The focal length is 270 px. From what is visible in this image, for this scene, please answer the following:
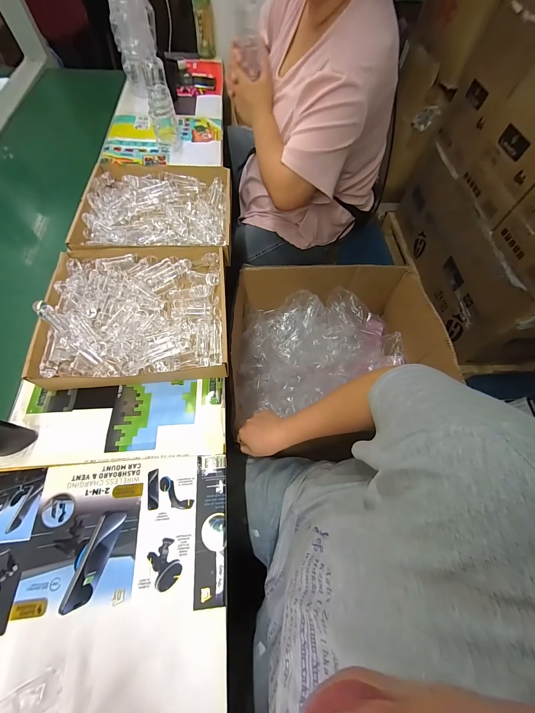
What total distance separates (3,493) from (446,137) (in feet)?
6.425

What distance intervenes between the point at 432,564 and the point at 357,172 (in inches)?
33.31

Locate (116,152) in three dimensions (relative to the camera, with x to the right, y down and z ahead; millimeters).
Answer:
(-424, -573, 772)

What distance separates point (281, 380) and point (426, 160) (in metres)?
1.485

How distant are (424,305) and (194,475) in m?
0.686

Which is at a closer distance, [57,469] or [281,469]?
[57,469]

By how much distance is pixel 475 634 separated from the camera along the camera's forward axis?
0.440 ft

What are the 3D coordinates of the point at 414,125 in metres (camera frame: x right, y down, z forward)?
(0.790, -1.237, 1.475)

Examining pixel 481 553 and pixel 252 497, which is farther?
pixel 252 497

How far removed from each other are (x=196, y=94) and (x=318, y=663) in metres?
1.415

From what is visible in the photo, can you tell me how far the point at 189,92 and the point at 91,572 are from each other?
52.32 inches

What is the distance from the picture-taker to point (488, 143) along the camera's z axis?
3.497 ft

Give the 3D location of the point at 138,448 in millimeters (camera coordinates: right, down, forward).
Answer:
(-196, 141, 419)

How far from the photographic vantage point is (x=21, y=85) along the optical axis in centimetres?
92.1

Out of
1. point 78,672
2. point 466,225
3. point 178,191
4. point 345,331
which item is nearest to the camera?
point 78,672

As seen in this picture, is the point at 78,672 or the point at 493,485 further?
the point at 78,672

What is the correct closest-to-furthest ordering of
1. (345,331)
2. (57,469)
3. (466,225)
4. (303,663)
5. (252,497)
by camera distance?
1. (303,663)
2. (57,469)
3. (252,497)
4. (345,331)
5. (466,225)

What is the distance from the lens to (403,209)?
64.74 inches

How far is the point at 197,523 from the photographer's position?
38.1 cm

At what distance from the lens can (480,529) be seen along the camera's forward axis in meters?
0.139

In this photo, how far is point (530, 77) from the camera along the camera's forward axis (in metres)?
0.914

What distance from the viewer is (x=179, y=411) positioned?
0.452m

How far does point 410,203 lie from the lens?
158.3 cm
